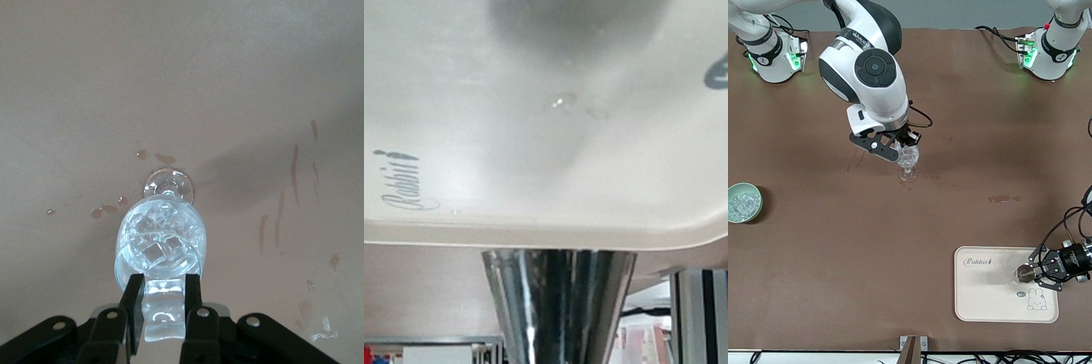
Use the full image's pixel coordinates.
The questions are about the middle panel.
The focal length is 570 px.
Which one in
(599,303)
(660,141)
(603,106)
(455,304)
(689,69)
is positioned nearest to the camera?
(599,303)

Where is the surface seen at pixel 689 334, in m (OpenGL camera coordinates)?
(0.119, -0.127, -0.453)

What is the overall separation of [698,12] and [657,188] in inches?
5.47

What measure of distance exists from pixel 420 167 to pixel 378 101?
0.061m

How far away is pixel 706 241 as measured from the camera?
33.0cm

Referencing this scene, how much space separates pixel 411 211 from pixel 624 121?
0.491ft

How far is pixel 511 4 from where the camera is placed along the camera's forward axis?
13.4 cm

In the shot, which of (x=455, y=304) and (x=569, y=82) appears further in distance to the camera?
(x=455, y=304)

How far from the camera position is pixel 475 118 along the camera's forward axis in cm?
19.3

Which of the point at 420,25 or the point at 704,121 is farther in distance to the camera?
the point at 704,121

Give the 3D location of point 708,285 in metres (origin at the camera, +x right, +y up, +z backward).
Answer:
(0.138, -0.088, -0.463)

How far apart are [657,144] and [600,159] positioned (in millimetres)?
25

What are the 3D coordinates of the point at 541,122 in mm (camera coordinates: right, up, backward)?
(-1, 20, -196)

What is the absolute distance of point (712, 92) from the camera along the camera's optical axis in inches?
6.86

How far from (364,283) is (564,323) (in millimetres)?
474

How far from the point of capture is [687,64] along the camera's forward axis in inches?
6.23

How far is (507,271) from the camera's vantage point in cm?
14.1

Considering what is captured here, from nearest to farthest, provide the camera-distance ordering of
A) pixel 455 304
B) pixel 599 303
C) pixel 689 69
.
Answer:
pixel 599 303, pixel 689 69, pixel 455 304

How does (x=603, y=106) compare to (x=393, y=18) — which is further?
(x=603, y=106)

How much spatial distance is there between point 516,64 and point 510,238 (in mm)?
192

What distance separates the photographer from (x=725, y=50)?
0.150m

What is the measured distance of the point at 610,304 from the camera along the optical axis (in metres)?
0.141

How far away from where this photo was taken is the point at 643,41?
0.483ft
